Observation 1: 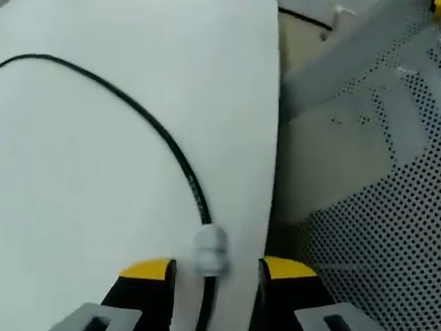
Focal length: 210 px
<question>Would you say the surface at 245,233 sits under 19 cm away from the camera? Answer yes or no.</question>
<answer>Yes</answer>
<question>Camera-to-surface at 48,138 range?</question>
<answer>14.4 cm</answer>
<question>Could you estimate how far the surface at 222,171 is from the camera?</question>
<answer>15.4 cm</answer>
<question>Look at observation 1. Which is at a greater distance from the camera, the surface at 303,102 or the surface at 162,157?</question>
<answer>The surface at 303,102</answer>
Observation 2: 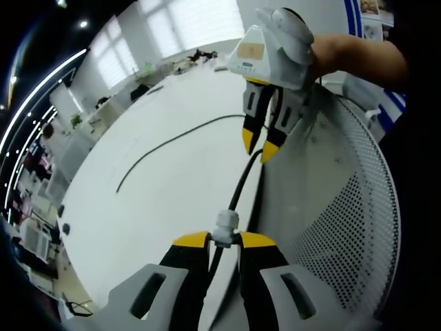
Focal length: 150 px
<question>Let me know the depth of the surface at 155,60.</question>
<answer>199.5 cm</answer>
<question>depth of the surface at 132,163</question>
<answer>50.3 cm</answer>
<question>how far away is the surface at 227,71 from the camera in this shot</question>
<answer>93.3 cm</answer>
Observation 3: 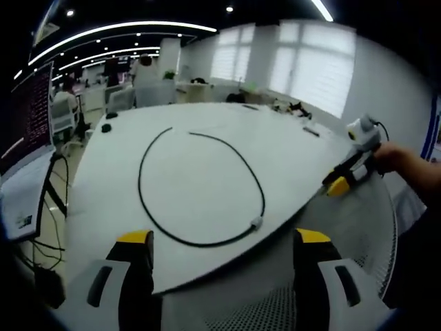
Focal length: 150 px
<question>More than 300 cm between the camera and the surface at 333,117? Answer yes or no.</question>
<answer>No</answer>
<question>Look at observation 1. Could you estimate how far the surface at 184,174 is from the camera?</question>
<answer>14.6 cm</answer>
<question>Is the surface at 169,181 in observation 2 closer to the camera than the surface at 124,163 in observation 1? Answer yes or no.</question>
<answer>No</answer>
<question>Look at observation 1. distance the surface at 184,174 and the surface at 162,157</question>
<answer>2.2 cm</answer>
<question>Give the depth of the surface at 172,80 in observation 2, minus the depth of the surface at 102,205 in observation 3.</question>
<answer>91.1 cm</answer>
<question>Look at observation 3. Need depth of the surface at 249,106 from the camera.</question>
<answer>145.2 cm</answer>
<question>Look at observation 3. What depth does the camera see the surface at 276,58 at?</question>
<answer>214.9 cm</answer>
